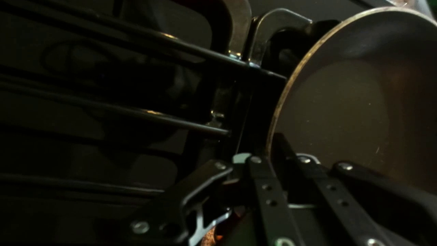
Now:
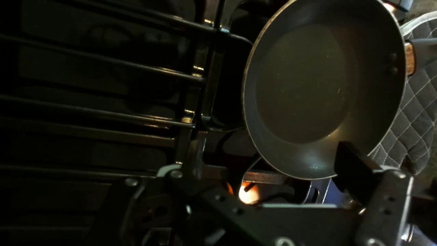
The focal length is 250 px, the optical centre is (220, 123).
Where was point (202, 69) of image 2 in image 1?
[223, 115]
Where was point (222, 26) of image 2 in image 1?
[250, 60]
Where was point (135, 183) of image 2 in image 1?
on the gripper
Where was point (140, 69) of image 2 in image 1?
[139, 117]
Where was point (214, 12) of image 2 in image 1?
[242, 41]
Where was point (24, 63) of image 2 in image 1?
out of view
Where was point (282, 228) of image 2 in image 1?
on the gripper
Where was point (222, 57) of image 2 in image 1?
[249, 100]
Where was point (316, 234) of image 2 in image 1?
on the gripper
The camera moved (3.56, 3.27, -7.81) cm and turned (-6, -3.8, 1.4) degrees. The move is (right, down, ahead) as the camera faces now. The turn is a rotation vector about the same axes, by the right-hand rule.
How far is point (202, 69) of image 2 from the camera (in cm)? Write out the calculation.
Match in image 1: (223, 115)
Lens distortion: small
Without the rotation = (223, 115) rotated by (6, 3.8, -1.4) degrees = (239, 88)
Shift in x = 239 - 202 = 37 px
Pixels from centre = 239 - 220 = 19 px
Depth = (focal length * move right - pixels from centre * move ahead) / shift = (250 * 3.56 - 19 * (-7.81)) / 37 = (890 - (-148.39)) / 37 = 1038.39 / 37 = 28.1 cm
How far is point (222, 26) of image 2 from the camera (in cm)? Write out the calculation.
Match in image 1: (250, 60)
Lens distortion: small
Without the rotation = (250, 60) rotated by (6, 3.8, -1.4) degrees = (266, 30)
Shift in x = 266 - 222 = 44 px
Pixels from centre = 266 - 220 = 46 px
Depth = (focal length * move right - pixels from centre * move ahead) / shift = (250 * 3.56 - 46 * (-7.81)) / 44 = (890 - (-359.26)) / 44 = 1249.26 / 44 = 28.4 cm
